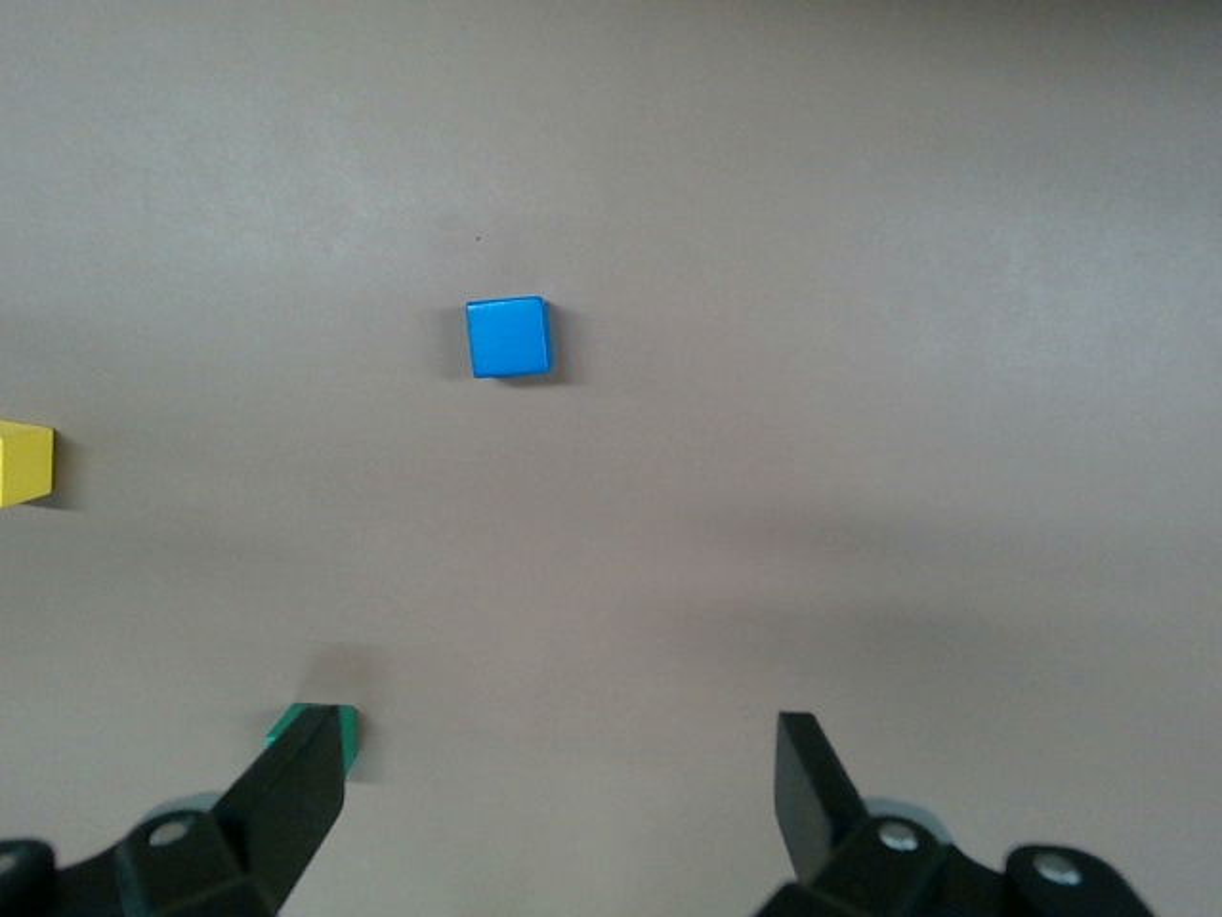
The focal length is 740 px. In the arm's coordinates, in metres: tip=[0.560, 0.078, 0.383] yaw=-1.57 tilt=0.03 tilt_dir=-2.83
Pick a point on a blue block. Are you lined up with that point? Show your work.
Blue block: at (506, 329)
Going straight down, the gripper lands at: (590, 464)
Offset right in the image: about -0.051 m
Offset up in the image: about 0.097 m
Image right, in the arm's axes = (cos(yaw), sin(yaw)) = (cos(-1.57), sin(-1.57)) = (0.001, -1.000)
Image up, in the arm's axes = (-sin(yaw), cos(yaw)) = (1.000, 0.001)
Move = offset right * image right + offset up * image up = -0.051 * (0.001, -1.000) + 0.097 * (1.000, 0.001) = (0.097, 0.051) m
New position = tip + move = (0.560, 0.078) + (0.097, 0.051) = (0.657, 0.129) m
Distance to move = sqrt(0.097^2 + 0.051^2) = 0.110 m
Lined up (within 0.02 m)? 0.110 >= 0.02, so no
